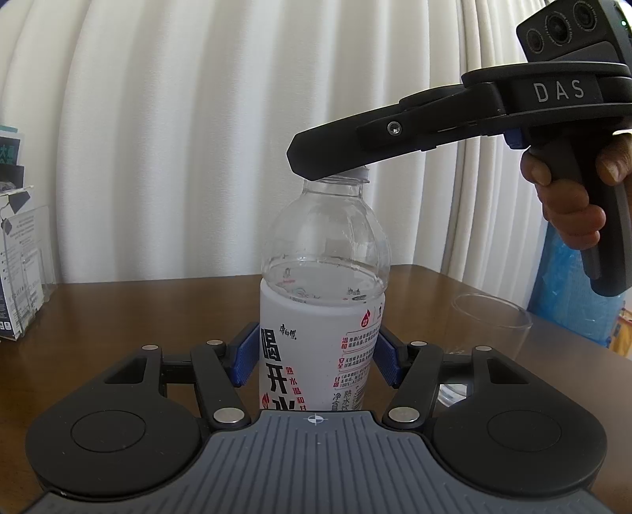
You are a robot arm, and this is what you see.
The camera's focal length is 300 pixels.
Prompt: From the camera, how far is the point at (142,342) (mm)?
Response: Depth: 260 mm.

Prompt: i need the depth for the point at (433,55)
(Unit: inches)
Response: Close to 23.1 in.

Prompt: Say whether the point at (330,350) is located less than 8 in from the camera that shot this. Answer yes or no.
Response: yes

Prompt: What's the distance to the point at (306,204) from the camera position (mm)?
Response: The point at (306,204) sits about 120 mm away.

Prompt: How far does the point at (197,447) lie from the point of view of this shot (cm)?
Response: About 5.1 cm.

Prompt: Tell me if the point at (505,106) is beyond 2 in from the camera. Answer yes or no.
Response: yes

